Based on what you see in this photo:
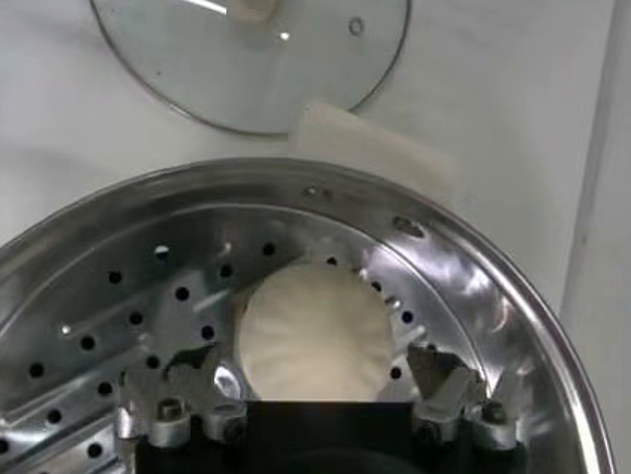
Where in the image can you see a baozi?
(312, 329)

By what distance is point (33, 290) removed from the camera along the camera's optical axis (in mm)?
227

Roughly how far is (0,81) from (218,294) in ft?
0.857

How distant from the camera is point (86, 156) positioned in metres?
0.372

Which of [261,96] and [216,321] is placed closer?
[216,321]

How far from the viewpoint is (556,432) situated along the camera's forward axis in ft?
0.824

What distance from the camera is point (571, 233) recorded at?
1.608ft

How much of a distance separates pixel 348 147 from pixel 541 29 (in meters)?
0.248

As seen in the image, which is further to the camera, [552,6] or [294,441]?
[552,6]

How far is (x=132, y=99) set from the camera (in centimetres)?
38.6

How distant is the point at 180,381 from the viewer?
165 millimetres

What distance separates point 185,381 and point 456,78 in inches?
15.89

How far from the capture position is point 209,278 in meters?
0.256

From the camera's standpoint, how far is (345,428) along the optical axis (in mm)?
152

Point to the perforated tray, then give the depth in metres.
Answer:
[93,351], 0.243 metres

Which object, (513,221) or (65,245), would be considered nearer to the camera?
(65,245)

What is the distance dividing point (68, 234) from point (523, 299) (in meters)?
0.227

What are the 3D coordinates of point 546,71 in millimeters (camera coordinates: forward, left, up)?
(499, -229, 165)

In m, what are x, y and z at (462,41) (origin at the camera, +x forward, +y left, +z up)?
(0.475, -0.140, 0.187)
